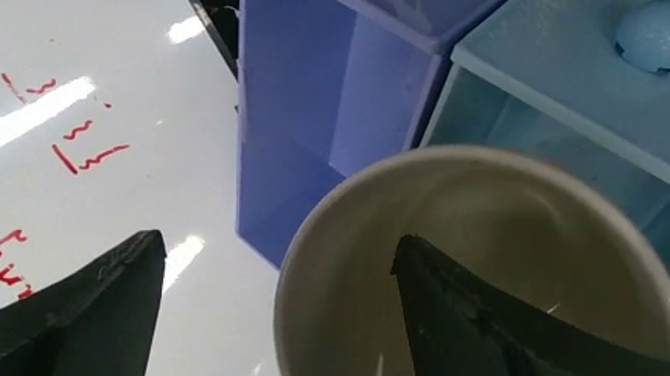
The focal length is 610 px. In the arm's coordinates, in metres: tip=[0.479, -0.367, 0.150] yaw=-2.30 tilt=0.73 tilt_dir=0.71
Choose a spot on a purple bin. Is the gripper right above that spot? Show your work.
Purple bin: pixel (364, 87)
Spot straight below the gripper: (407, 133)
Offset right in the picture ≈ -0.061 m
Offset up in the picture ≈ -0.055 m (measured parallel to the ground, though from here the point appears above the landing spot)
Picture right, in the arm's axes = (cos(yaw), sin(yaw)) = (cos(-2.30), sin(-2.30)) = (-0.666, -0.746)
Picture up, in the arm's axes = (-sin(yaw), cos(yaw)) = (0.746, -0.666)
Move = offset right × picture right + offset up × picture up = -0.061 × (-0.666, -0.746) + (-0.055) × (0.746, -0.666) = (0.000, 0.082) m
New position = tip + move = (0.479, -0.367) + (0.000, 0.082) = (0.479, -0.285) m
Length of the move = √(0.000² + 0.082²) = 0.082 m
Lined up (within 0.02 m)? 0.082 ≥ 0.02, so no
